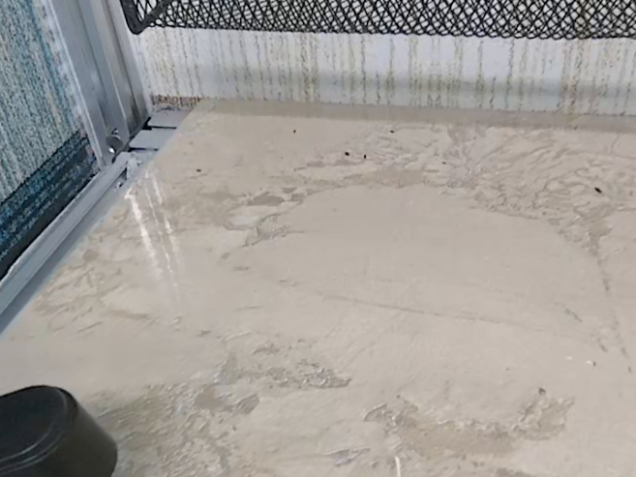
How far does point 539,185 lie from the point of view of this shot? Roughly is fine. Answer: 35 centimeters or so.
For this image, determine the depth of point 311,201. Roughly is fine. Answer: Close to 35 centimeters.
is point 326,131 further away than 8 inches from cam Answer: Yep.
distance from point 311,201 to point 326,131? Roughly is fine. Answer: 8 centimeters or so.
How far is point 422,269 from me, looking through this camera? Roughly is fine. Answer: 30 centimeters from the camera.
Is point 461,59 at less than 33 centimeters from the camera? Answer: Nope.
